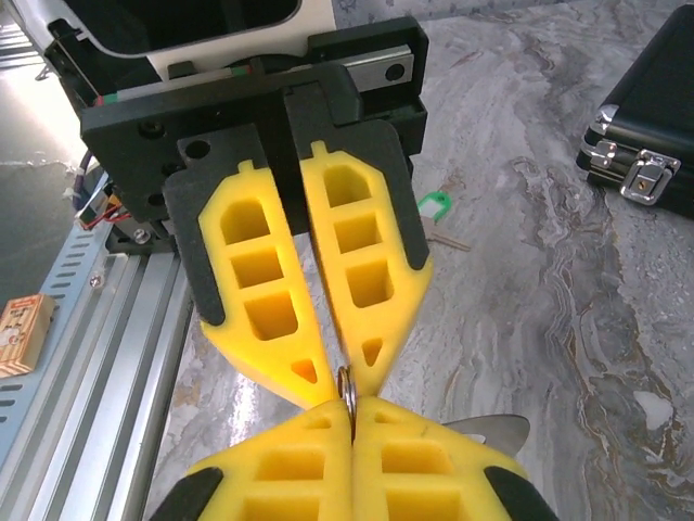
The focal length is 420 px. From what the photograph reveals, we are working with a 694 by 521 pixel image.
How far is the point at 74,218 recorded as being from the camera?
0.399 meters

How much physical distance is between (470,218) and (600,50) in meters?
0.301

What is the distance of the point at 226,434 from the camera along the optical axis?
10.13 inches

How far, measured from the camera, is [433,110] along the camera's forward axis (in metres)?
0.436

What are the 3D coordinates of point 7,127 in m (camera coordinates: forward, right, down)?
(0.516, -0.420, -0.164)

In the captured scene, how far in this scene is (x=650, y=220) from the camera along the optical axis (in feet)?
1.039

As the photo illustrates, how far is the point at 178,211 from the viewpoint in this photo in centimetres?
10.1

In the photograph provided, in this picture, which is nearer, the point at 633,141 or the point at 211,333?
the point at 211,333

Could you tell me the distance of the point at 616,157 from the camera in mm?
308

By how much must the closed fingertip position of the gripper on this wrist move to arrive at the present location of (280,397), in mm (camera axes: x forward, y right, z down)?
(174, -44, 51)

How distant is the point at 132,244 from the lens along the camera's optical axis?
35.6 centimetres

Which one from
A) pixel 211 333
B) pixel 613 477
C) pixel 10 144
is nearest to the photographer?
pixel 211 333

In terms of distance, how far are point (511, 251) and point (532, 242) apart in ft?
0.061

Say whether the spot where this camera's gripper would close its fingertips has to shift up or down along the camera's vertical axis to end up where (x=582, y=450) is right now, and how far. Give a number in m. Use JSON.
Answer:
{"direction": "down", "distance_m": 0.068}

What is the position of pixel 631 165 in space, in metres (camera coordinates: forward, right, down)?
(0.304, 0.205, -0.069)

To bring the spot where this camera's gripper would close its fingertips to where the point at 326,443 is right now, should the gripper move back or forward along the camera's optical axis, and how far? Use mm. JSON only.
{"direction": "back", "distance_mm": 22}

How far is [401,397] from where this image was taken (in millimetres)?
259

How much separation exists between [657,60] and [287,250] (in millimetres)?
382

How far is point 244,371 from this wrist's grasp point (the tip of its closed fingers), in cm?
2.8

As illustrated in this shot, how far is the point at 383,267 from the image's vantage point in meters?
0.104

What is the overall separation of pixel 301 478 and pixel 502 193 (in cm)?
32.4

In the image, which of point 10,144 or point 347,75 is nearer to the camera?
point 347,75

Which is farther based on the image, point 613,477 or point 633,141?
point 633,141

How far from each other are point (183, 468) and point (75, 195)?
298 millimetres

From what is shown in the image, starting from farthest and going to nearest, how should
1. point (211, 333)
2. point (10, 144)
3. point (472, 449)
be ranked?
point (10, 144), point (211, 333), point (472, 449)

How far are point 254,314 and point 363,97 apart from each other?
3.05 inches

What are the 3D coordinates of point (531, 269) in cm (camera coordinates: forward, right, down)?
(30.3, 13.2, 0.6)
